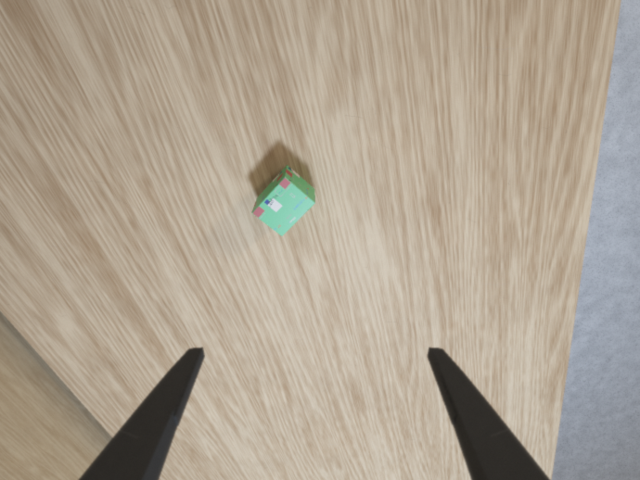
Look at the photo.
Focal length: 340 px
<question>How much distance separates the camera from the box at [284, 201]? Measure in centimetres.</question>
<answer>41.3 cm</answer>
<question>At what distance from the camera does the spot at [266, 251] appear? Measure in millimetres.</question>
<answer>502 mm</answer>
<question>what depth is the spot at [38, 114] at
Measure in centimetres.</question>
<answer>40.4 cm</answer>
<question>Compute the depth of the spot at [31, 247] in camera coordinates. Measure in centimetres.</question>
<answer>48.7 cm</answer>
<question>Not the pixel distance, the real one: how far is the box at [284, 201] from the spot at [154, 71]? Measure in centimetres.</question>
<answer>20.4 cm</answer>
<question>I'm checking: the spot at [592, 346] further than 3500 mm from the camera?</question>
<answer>nope</answer>
